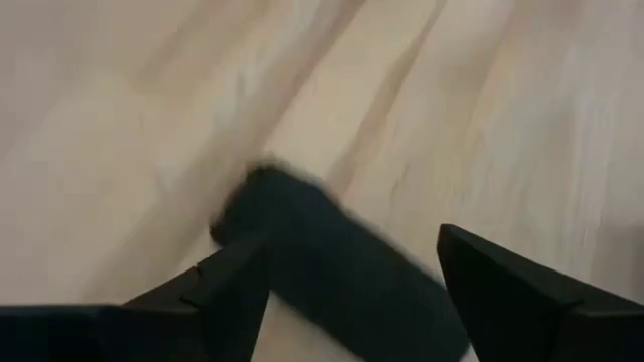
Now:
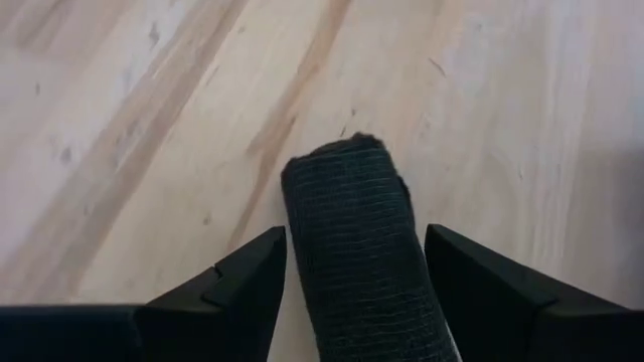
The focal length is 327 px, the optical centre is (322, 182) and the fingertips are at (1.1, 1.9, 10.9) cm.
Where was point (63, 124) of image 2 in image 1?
[158, 153]
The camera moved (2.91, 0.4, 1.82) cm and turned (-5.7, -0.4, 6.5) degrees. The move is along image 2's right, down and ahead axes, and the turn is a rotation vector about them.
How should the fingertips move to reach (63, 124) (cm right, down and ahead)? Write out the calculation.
Same point in image 1: (158, 153)
Lens distortion: small
With the camera's turn undone = (158, 153) rotated by (5.7, 0.4, -6.5) degrees = (155, 139)
Shift in x = 155 - 63 = 92 px
Pixels from centre = 155 - 322 = -167 px
Depth = (focal length * move right - pixels from centre * move ahead) / shift = (327 * 2.91 - (-167) * 1.82) / 92 = (951.57 - (-303.94)) / 92 = 1255.51 / 92 = 13.6 cm
Right of the camera ~ -10.9 cm
Down from the camera ~ -2.5 cm
Offset = (right, down, depth) - fingertips = (-10.9, -2.5, 13.6) - (1.1, 1.9, 10.9) = (-12.0, -4.4, 2.7) cm
Would closing now pinch that exact spot? no
